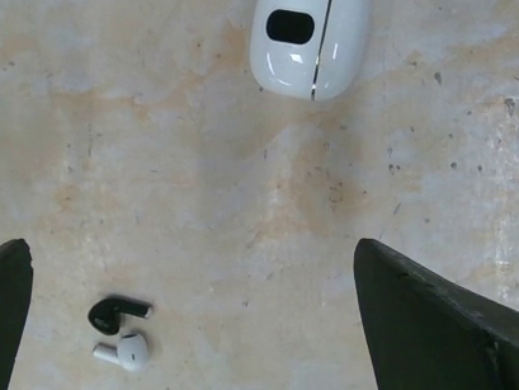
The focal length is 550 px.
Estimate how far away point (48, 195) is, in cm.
28.1
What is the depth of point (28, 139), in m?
0.28
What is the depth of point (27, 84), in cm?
27.5
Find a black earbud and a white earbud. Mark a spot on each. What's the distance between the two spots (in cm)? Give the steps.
Black earbud: pixel (114, 306), depth ≈ 27.7 cm
White earbud: pixel (126, 355), depth ≈ 27.1 cm
Gap across the image ≈ 2.3 cm
Depth gap = 27.7 − 27.1 = 0.6 cm
Total distance = √(gap across the image² + depth gap²) = √(2.3² + 0.6²) = 2.4 cm
